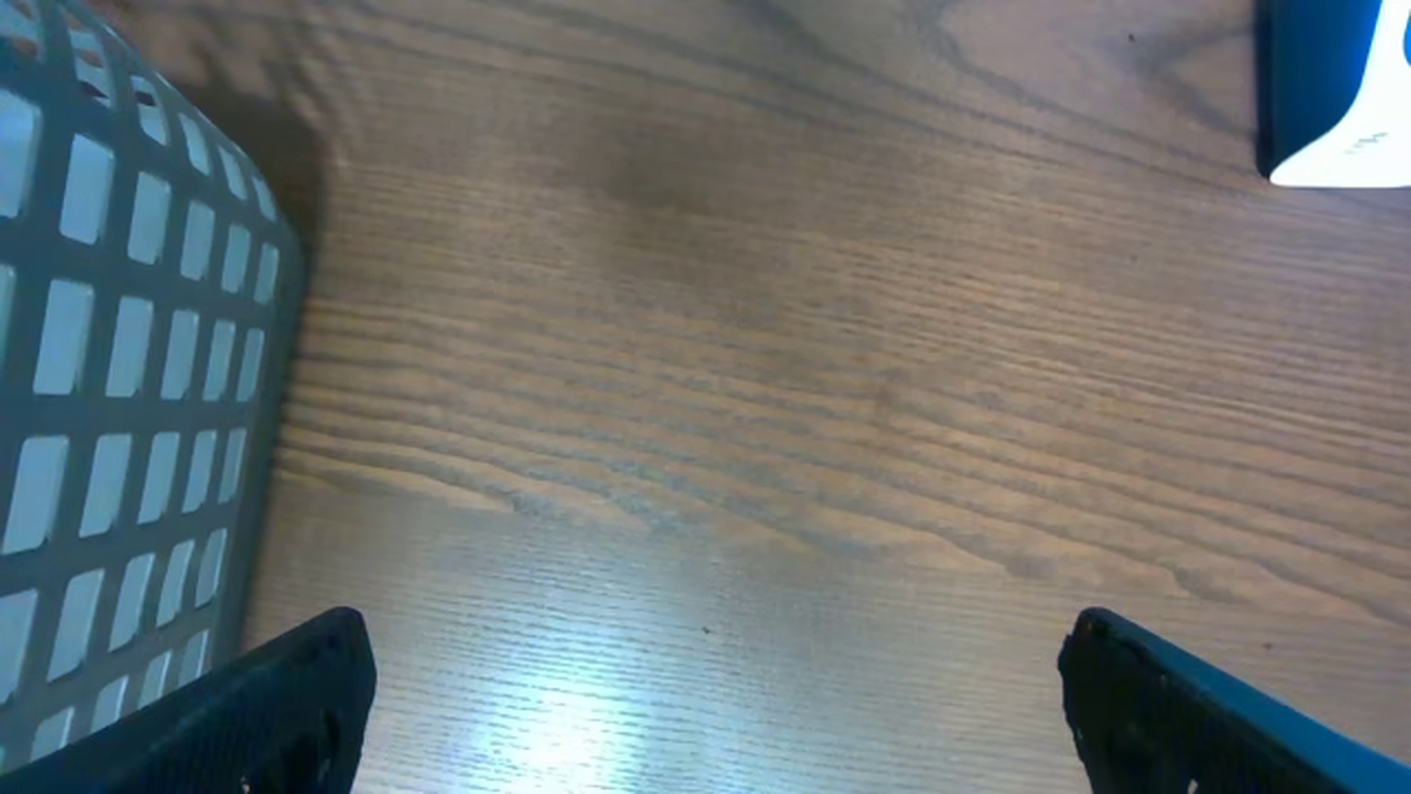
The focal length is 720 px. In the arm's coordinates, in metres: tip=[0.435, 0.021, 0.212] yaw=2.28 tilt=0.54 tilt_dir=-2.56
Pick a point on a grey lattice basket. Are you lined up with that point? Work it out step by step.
Grey lattice basket: at (148, 252)
Going straight down, the gripper lands at: (668, 515)
Error right in the picture ≈ -0.141 m
Error up in the picture ≈ 0.078 m
Picture right, in the arm's axes = (cos(yaw), sin(yaw)) = (cos(2.28), sin(2.28)) = (-0.651, 0.759)
Picture up, in the arm's axes = (-sin(yaw), cos(yaw)) = (-0.759, -0.651)
Move = error right × picture right + error up × picture up = -0.141 × (-0.651, 0.759) + 0.078 × (-0.759, -0.651) = (0.033, -0.158) m
Target = tip + move = (0.435, 0.021) + (0.033, -0.158) = (0.468, -0.137) m
Distance to move = √(0.033² + (-0.158)²) = 0.161 m
Lined up (within 0.02 m)? 0.161 ≥ 0.02, so no
